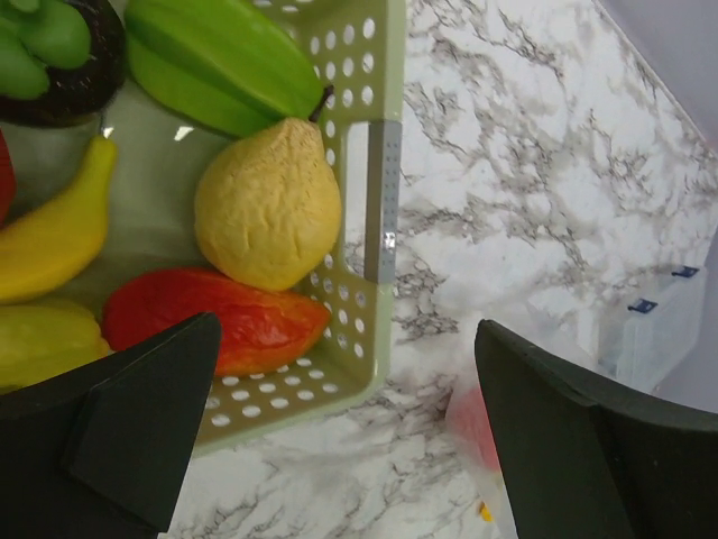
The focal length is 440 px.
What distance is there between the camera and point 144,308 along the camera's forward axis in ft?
0.668

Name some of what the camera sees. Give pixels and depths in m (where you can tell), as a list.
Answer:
- red vegetable (224, 320)
- green basket (381, 168): 0.209 m
- yellow fruit (269, 202): 0.195 m

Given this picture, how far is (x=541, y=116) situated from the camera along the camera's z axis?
0.397 metres

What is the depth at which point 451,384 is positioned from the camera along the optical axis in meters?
0.413

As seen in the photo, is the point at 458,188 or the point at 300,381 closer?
the point at 300,381

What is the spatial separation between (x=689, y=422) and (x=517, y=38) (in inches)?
14.70

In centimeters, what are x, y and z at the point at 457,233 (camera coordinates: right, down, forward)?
(8.0, -3.5, 36.9)

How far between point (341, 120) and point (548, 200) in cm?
28.4

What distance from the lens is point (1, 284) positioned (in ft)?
0.559

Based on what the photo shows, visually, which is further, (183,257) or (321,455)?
(321,455)

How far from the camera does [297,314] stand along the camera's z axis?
23.8 centimetres

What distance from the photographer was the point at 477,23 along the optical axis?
330 mm

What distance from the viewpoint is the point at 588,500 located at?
73 mm

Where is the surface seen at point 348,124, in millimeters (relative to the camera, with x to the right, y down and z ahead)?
(-7, -77, 224)

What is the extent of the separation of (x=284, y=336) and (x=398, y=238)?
0.451 ft

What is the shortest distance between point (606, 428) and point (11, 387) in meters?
0.206

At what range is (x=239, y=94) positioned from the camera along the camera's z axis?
0.197 m

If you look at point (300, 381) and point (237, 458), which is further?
point (237, 458)
